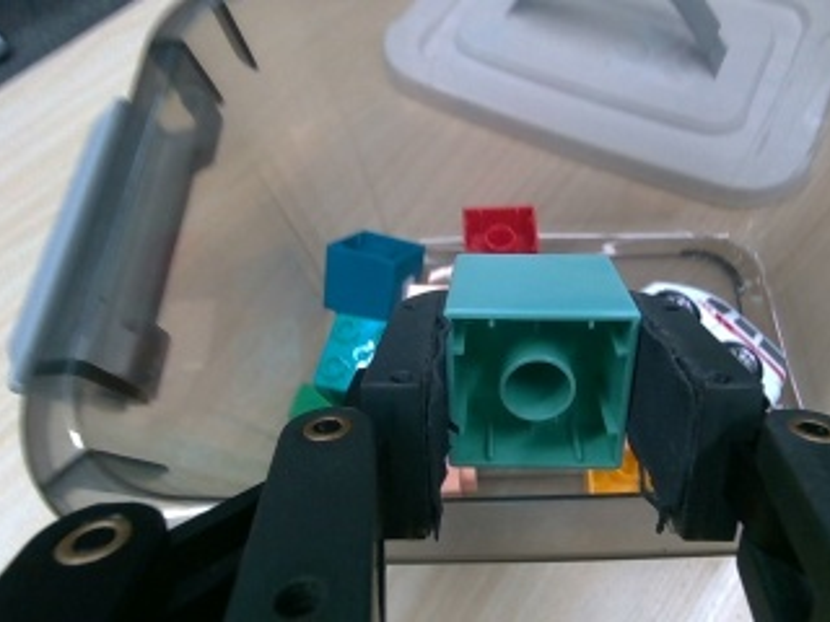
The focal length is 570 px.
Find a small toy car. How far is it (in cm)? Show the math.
Position in the image: (748, 343)
Opposite edges: (670, 283), (783, 382)
Size in the image = √((783 − 670)² + (382 − 283)²) = 150 px
True size ≈ 5.5 cm
Distance from the camera = focal length × true size ÷ size in the image = 570 × 5.5 ÷ 150 = 20.9 cm
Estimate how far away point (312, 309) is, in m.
0.233
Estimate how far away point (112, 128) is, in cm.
16.0
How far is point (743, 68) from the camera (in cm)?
30.6
